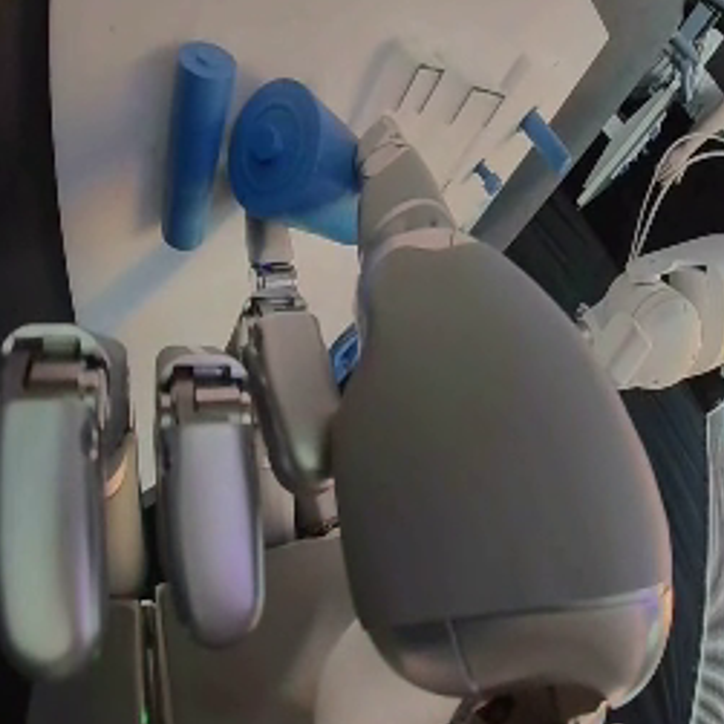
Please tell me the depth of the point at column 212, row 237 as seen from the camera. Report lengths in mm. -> 139 millimetres, roughly.
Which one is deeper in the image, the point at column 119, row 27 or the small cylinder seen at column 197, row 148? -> Farther: the small cylinder seen at column 197, row 148
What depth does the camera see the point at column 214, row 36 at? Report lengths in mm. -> The depth is 80 millimetres.
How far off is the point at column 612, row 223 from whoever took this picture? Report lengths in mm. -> That's 1883 millimetres.
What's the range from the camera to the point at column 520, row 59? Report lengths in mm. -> It's about 190 millimetres away.
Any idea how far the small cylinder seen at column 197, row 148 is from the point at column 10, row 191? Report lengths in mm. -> My estimate is 53 millimetres.
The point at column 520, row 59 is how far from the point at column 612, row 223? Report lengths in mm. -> Straight line: 2206 millimetres.
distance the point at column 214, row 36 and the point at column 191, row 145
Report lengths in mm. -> It comes to 25 millimetres.
